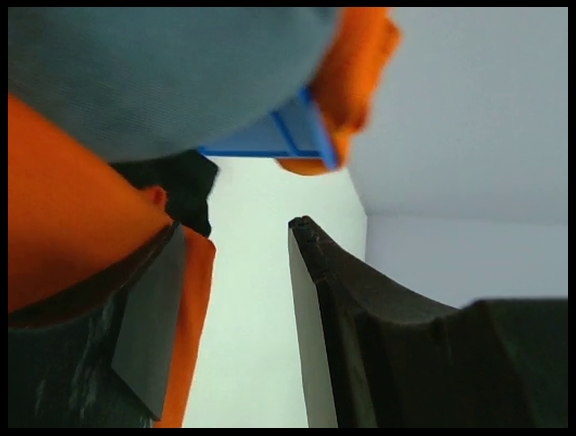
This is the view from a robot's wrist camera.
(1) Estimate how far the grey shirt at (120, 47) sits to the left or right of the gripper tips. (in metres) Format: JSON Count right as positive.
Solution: {"right_m": -0.013}
